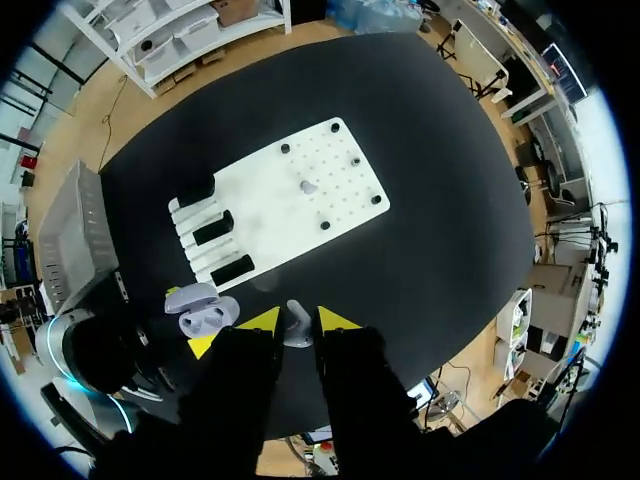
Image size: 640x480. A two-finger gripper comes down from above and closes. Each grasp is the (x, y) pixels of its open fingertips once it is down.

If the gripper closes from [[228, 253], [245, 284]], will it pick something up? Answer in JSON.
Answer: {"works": true}

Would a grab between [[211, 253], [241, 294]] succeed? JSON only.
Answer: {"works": true}

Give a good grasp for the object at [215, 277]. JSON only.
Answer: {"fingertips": [[230, 254], [244, 282]]}

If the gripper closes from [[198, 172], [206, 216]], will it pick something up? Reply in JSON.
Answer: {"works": true}

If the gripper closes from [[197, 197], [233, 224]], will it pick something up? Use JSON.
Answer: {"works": false, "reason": "finger_hits_object"}

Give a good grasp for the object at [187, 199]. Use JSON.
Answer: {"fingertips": [[187, 181], [219, 206]]}

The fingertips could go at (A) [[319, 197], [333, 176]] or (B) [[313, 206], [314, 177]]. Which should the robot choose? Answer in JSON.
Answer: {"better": "B", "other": "finger_hits_object"}

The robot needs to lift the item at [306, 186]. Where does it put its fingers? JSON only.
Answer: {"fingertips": [[300, 203], [314, 181]]}

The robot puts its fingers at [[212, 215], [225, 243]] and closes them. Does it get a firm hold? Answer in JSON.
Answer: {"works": true}

